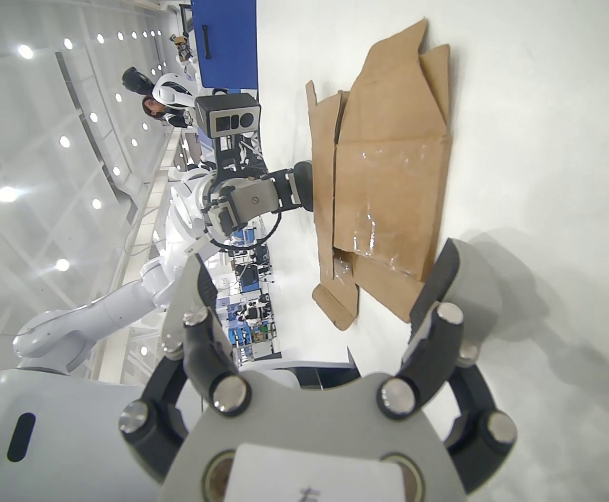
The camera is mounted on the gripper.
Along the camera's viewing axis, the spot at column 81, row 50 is 3872 mm out.
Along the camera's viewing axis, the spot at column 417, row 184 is 125 mm out.
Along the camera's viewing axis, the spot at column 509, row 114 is 82 mm out.
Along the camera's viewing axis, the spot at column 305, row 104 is 277 mm out.
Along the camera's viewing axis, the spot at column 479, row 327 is 74 mm out.
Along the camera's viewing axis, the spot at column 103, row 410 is 347 mm out.
